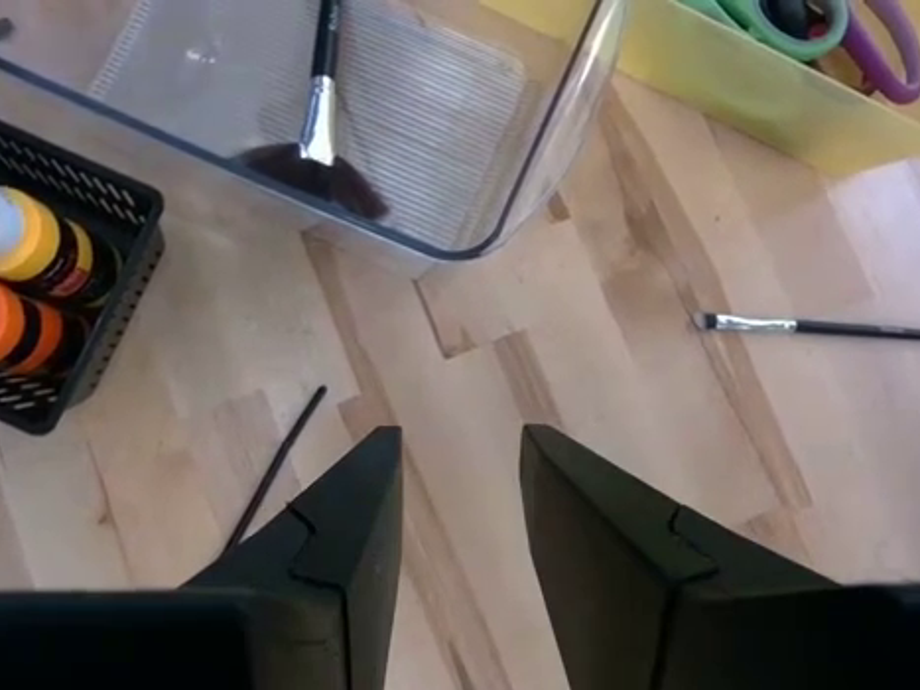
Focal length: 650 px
Prompt: How far into the scene is the brush located at (306, 166), counting from the camera, in cm? Reply in plain English.
Response: The brush located at (306, 166) lies at roughly 32.7 centimeters from the camera.

Prompt: How far into the scene is the matt black plastic basket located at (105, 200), counting from the camera, in cm? Reply in plain English.
Response: The matt black plastic basket lies at roughly 29.3 centimeters from the camera.

Prompt: How far into the scene is the yellow plastic bin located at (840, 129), counting from the camera, in cm? Reply in plain English.
Response: The yellow plastic bin lies at roughly 29.4 centimeters from the camera.

Prompt: Would you say the end effector should go up or down, in its camera view, to point directly at the brush located at (306, 166)? Reply in plain English.
Response: To aim directly at the brush located at (306, 166), the end effector must shift, in its own camera frame, up.

Prompt: right of the claw: the brush located at (306, 166)?
Response: No.

